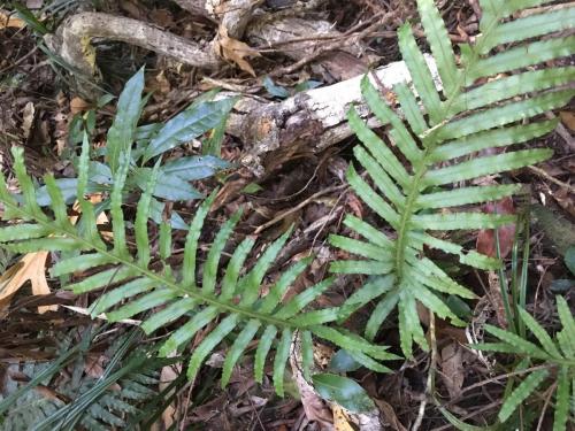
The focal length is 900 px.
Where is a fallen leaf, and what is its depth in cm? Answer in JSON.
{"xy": [503, 231], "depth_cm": 134.2}
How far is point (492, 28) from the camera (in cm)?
108.2
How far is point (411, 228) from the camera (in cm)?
124.6
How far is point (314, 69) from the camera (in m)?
1.663
